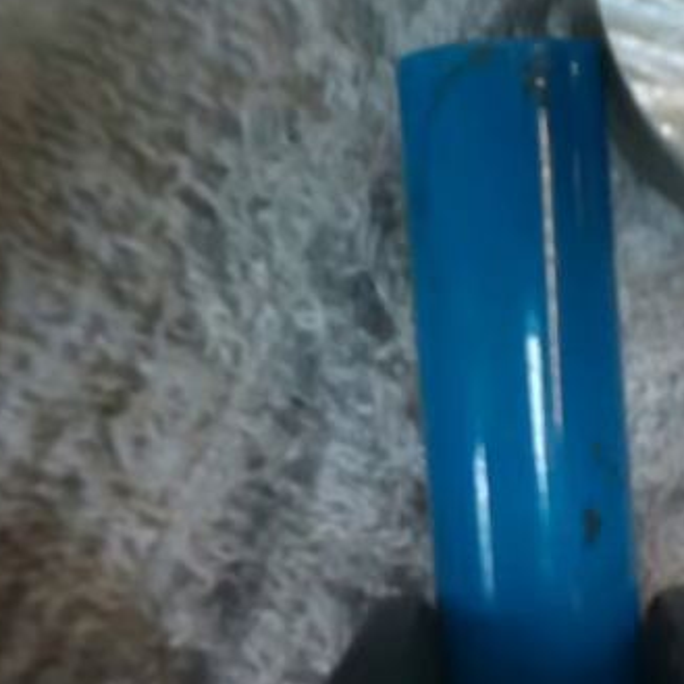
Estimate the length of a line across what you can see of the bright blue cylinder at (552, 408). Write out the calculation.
Actual span ≈ 1.5 cm
Opposite edges: (426, 417), (623, 404)
Apparent span = √((623 - 426)² + (417 - 404)²) = 197 px
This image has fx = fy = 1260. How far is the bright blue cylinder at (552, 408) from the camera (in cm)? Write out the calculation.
Distance from the camera = focal length × actual span / apparent span = 1260 × 1.5 / 197 = 9.6 cm
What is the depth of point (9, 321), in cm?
13.1
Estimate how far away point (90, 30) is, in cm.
12.9
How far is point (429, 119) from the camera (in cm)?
9.1
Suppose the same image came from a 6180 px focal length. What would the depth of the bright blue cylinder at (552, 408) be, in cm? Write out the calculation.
Distance from the camera = focal length × actual span / apparent span = 6180 × 1.5 / 197 = 47.1 cm
